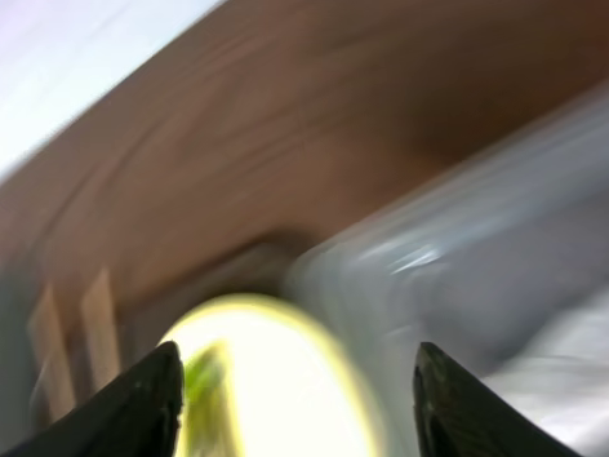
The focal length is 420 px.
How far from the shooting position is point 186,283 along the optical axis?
0.323 m

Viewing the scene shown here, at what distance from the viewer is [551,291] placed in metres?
0.214

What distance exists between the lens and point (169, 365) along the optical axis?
0.278 ft

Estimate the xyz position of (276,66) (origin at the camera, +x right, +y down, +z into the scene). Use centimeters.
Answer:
(-2.1, -12.4, 31.8)

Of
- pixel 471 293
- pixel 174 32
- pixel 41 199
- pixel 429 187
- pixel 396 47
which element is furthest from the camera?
pixel 41 199

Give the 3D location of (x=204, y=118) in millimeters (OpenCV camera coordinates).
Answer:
(-82, -91, 341)

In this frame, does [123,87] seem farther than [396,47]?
Yes

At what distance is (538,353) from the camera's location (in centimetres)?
20.8

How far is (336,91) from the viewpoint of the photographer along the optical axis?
11.58 inches

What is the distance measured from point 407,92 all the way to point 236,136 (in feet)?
0.431

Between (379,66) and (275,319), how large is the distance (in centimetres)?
18.4

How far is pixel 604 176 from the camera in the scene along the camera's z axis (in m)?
0.216

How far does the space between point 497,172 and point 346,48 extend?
0.136m

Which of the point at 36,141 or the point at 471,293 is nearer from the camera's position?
the point at 471,293

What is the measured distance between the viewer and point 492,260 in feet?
0.753

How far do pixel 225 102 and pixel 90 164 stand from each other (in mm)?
156

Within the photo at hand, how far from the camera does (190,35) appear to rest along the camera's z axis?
14.19 inches

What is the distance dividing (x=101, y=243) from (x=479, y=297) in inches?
12.31

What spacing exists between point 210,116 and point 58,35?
0.141 meters

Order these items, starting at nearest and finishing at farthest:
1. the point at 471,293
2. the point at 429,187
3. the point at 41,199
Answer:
the point at 471,293, the point at 429,187, the point at 41,199

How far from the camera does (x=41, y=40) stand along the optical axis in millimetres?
330

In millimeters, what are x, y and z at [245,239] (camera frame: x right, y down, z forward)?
(-43, 8, 307)

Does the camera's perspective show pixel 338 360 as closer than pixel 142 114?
Yes
